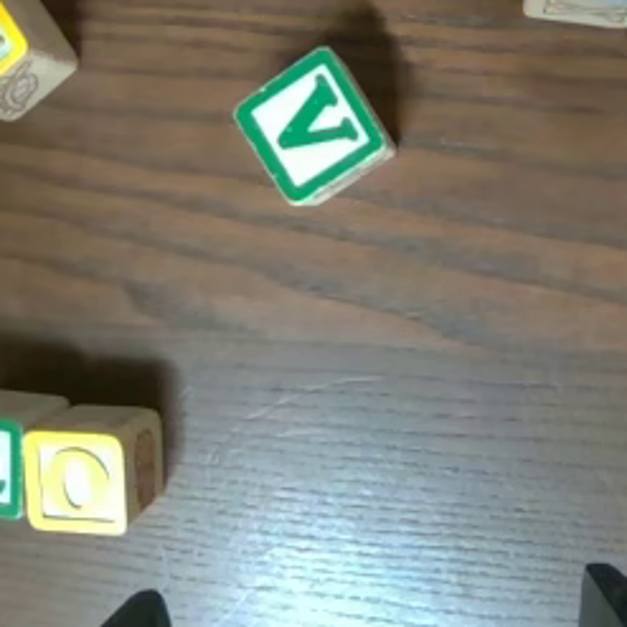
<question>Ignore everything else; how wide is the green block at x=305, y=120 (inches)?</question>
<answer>1.2 in</answer>
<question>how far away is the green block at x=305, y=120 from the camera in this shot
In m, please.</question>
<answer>0.208 m</answer>
